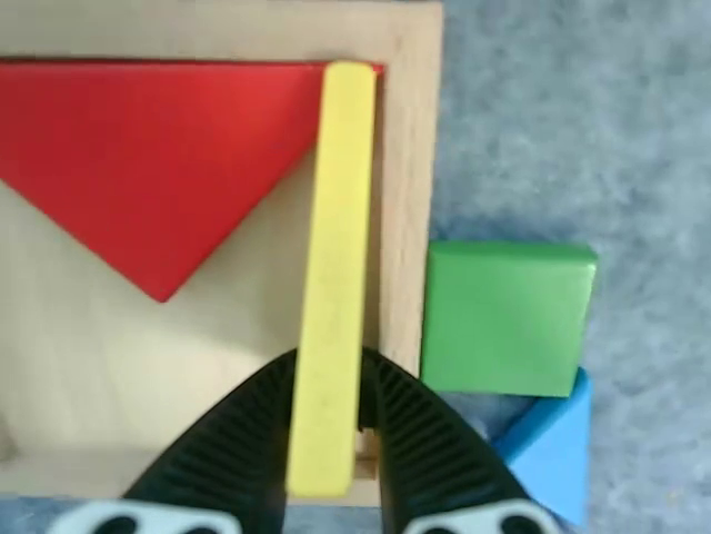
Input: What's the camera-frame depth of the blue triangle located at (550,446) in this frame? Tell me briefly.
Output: Approximately 12.1cm.
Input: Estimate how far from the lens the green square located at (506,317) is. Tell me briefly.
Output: I'd say 10.7cm.
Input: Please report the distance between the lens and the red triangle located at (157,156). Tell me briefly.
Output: Depth: 9.5cm.
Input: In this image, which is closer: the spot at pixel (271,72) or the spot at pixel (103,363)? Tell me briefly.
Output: Pretty sure it's the spot at pixel (271,72).
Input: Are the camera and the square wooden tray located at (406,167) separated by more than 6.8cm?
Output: yep
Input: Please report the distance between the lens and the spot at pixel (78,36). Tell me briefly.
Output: 8.9cm or so.
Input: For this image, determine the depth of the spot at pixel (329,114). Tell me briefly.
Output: 8.4cm.
